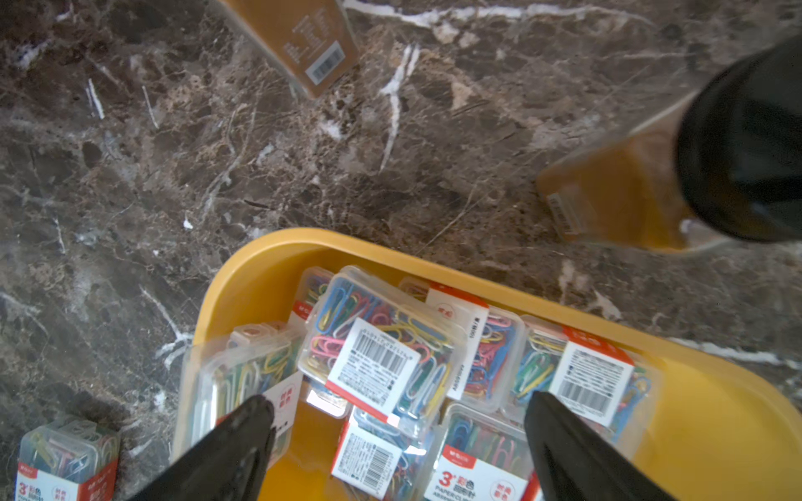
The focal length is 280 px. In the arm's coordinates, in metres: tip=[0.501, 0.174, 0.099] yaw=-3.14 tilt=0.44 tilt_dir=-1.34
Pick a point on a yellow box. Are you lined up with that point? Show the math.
Yellow box: at (722, 441)
Spot straight below the gripper: (409, 363)
Offset right in the image ≈ 0.137 m
Offset up in the image ≈ -0.026 m
Image right, in the arm's axes = (cos(yaw), sin(yaw)) = (cos(-3.14), sin(-3.14)) = (-1.000, -0.002)
Image up, in the arm's axes = (-sin(yaw), cos(yaw)) = (0.002, -1.000)
Move = offset right × image right + offset up × image up = 0.137 × (-1.000, -0.002) + (-0.026) × (0.002, -1.000) = (-0.137, 0.026) m
Target = tip + move = (0.501, 0.174) + (-0.137, 0.026) = (0.364, 0.200) m
Distance to move = √((-0.137)² + 0.026²) = 0.139 m
Lined up (within 0.02 m)? 0.139 ≥ 0.02, so no
